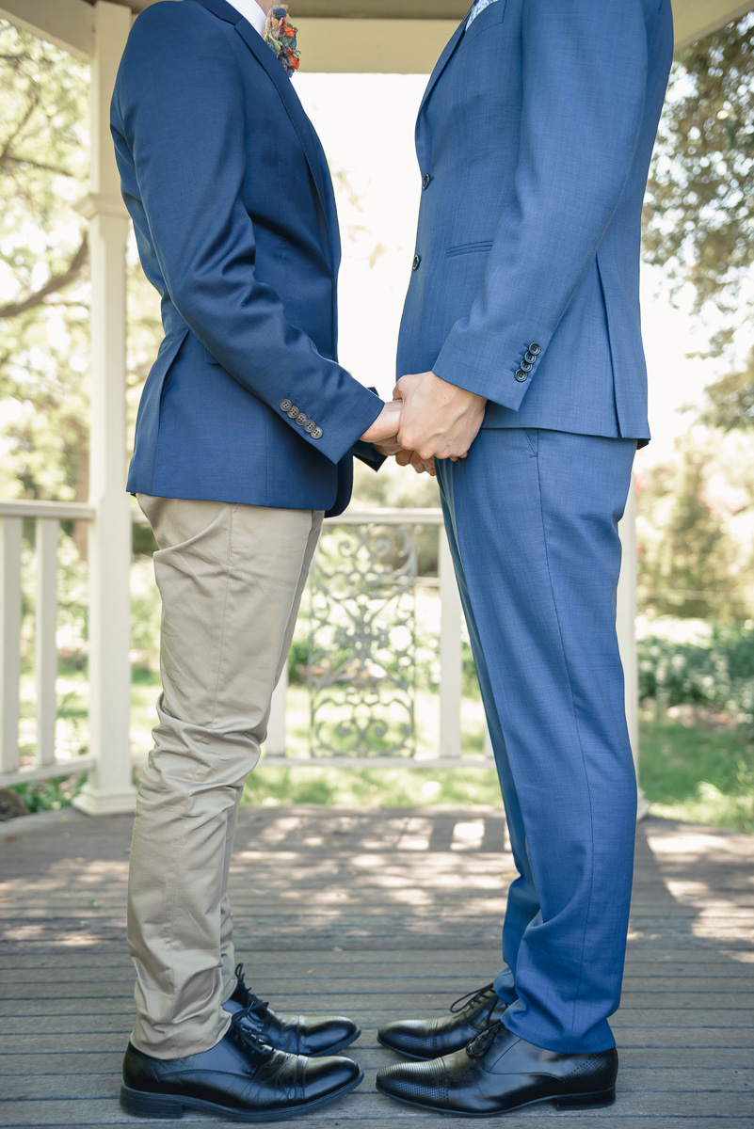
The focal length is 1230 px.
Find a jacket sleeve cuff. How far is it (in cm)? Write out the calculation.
Pixel: (490, 372)
Opposite edges: (434, 365), (535, 377)
Size in pixels = √((535 − 434)² + (377 − 365)²) = 102 px
True size ≈ 12.8 cm
Depth = focal length × true size ÷ size in pixels = 1230 × 12.8 ÷ 102 = 154.4 cm
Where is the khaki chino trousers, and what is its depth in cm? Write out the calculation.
Pixel: (204, 752)
Opposite edges: (164, 1055), (236, 508)
Size in pixels = √((236 − 164)² + (1055 − 508)²) = 552 px
True size ≈ 71.2 cm
Depth = focal length × true size ÷ size in pixels = 1230 × 71.2 ÷ 552 = 158.7 cm
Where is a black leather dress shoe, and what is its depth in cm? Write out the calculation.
Pixel: (502, 1077)
Opposite edges: (377, 1082), (617, 1073)
Size in pixels = √((617 − 377)² + (1082 − 1073)²) = 240 px
True size ≈ 30.9 cm
Depth = focal length × true size ÷ size in pixels = 1230 × 30.9 ÷ 240 = 158.4 cm
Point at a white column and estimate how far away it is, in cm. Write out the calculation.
Pixel: (631, 631)
Opposite edges: (631, 482), (638, 818)
Size in pixels = √((638 − 631)² + (818 − 482)²) = 336 px
True size ≈ 83.2 cm
Depth = focal length × true size ÷ size in pixels = 1230 × 83.2 ÷ 336 = 304.6 cm
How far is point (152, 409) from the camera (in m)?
1.62
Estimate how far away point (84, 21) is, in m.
3.10
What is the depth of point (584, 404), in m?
1.58
